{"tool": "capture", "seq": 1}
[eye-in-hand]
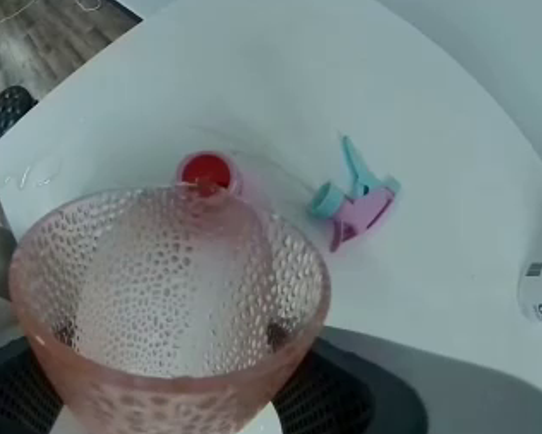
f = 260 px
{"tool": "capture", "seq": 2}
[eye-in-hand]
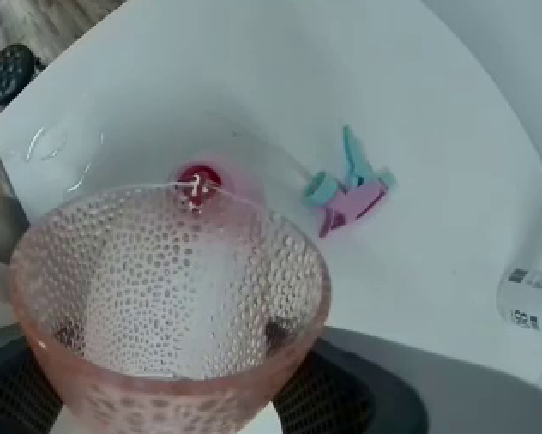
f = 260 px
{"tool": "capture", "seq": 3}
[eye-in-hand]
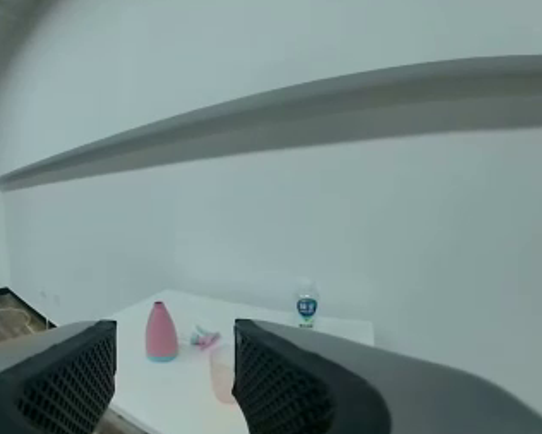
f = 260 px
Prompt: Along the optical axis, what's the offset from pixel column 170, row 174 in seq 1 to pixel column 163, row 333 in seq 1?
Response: -6.3 in

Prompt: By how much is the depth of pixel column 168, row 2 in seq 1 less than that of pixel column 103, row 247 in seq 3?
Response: 19.0 in

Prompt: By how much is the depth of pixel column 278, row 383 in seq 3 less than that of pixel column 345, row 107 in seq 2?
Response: 7.7 in

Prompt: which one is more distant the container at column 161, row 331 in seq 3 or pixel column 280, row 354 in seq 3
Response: the container at column 161, row 331 in seq 3

